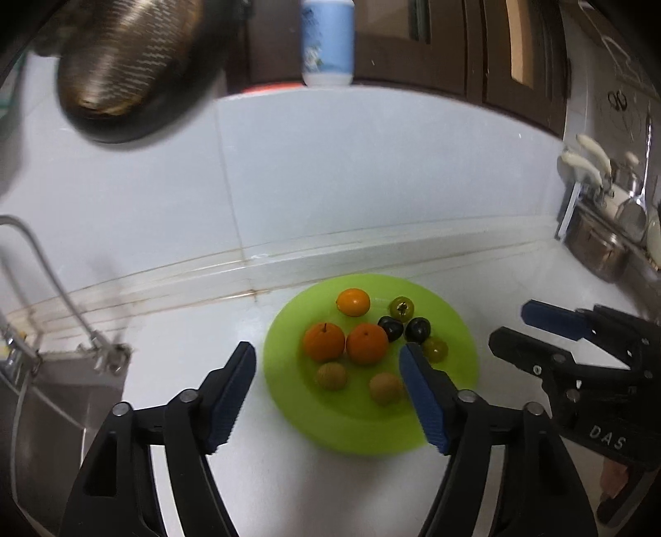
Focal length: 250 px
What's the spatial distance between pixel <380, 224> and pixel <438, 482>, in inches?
12.2 in
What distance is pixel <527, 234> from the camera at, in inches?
16.1 in
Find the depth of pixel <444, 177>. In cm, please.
30.7 cm
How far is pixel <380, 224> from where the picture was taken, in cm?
33.4 cm
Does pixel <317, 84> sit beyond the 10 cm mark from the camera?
yes
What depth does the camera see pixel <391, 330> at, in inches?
9.7 in
